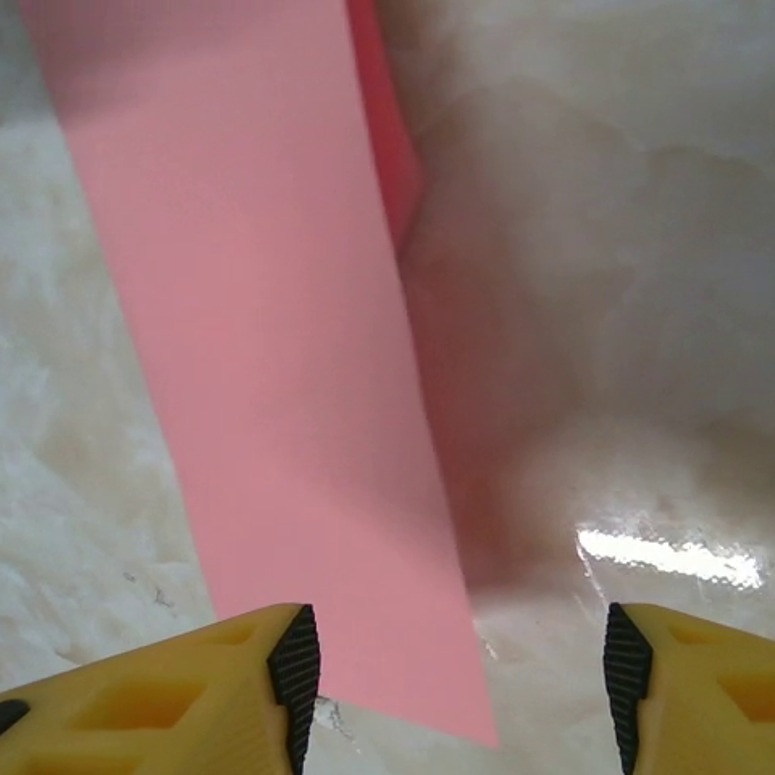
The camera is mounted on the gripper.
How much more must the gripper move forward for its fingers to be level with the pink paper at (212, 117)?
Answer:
Approximately 9.6 centimetres.
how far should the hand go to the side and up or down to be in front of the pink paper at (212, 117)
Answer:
Slide 5.9 centimetres left and 6.7 centimetres up.
